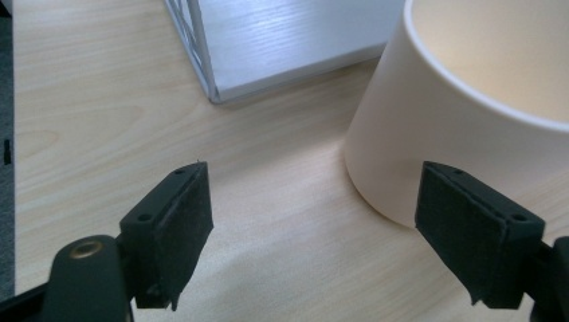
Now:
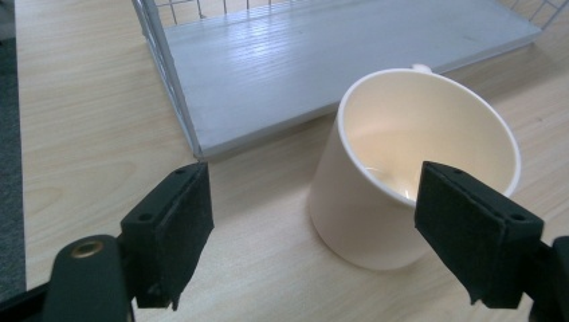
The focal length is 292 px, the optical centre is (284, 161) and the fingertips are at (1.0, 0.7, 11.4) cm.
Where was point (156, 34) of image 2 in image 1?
out of view
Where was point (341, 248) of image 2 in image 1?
[383, 207]
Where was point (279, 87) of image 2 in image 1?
[307, 29]
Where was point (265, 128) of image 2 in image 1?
[292, 70]
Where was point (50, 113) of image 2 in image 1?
[47, 53]
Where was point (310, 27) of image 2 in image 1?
out of view
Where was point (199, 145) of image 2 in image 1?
[216, 88]
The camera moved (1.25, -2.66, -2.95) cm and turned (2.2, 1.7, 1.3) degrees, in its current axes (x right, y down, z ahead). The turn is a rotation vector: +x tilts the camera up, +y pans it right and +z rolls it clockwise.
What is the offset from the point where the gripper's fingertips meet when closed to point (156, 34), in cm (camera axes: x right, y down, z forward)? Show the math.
Same point in image 1: out of view, so can't triangulate
Estimated depth ≈ 12.9 cm
Right of the camera = (x - centre x) × depth / focal length = (156 - 284) × 12.9 / 292 = -5.7 cm
Down from the camera = (y - centre y) × depth / focal length = (34 - 161) × 12.9 / 292 = -5.6 cm
Offset = (right, down, depth) - fingertips = (-5.7, -5.6, 12.9) - (1.0, 0.7, 11.4) = (-6.7, -6.3, 1.5) cm
If I closed now, would that point be between the fingertips? no
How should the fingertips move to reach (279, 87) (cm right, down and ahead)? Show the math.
Same point in image 1: (307, 29)
Lens distortion: small
With the camera's turn undone = (307, 29) rotated by (-2.2, -1.7, -1.3) degrees = (295, 42)
Disparity in y = 42 - 87 = -45 px
Pixels from centre = 42 - 161 = -119 px
Depth = (focal length × move down - pixels from centre × move ahead) / disparity = (292 × (-2.66) - (-119) × (-2.95)) / (-45) = (-776.72 - 351.05) / (-45) = -1127.77 / (-45) = 25.1 cm
Right of the camera = (x - centre x) × depth / focal length = (279 - 284) × 25.1 / 292 = -0.4 cm
Down from the camera = (y - centre y) × depth / focal length = (87 - 161) × 25.1 / 292 = -6.4 cm
Offset = (right, down, depth) - fingertips = (-0.4, -6.4, 25.1) - (1.0, 0.7, 11.4) = (-1.4, -7.1, 13.7) cm
If I closed now, would that point be between the fingertips? no
